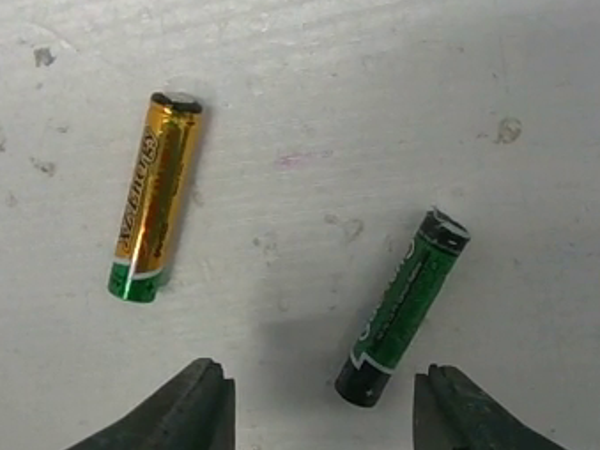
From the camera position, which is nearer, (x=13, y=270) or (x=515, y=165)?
(x=515, y=165)

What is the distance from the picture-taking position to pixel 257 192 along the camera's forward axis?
0.161 m

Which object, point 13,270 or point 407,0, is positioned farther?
point 13,270

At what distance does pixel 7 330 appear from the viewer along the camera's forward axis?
177 millimetres

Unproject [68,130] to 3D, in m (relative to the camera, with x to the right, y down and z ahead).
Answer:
(-0.048, -0.019, 0.164)

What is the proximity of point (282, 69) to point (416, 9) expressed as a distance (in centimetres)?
2.8

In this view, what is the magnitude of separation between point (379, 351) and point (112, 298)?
0.061 meters

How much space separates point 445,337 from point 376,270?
0.021 meters

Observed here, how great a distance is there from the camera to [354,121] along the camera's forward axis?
0.154 meters

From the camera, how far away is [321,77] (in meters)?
0.153

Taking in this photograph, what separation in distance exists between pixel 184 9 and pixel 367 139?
0.044 meters

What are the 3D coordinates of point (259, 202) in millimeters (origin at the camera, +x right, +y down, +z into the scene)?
(-8, -4, 161)

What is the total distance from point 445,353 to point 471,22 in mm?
68

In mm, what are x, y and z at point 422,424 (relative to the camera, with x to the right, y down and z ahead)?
(23, 37, 140)

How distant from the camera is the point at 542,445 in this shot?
9.8cm

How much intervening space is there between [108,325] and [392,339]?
6.4 centimetres

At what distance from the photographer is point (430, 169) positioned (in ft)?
0.506

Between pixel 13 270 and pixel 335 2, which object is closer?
pixel 335 2

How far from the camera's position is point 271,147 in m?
0.158

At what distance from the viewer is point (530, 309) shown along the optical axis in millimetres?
158

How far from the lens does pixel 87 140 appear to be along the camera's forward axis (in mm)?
164
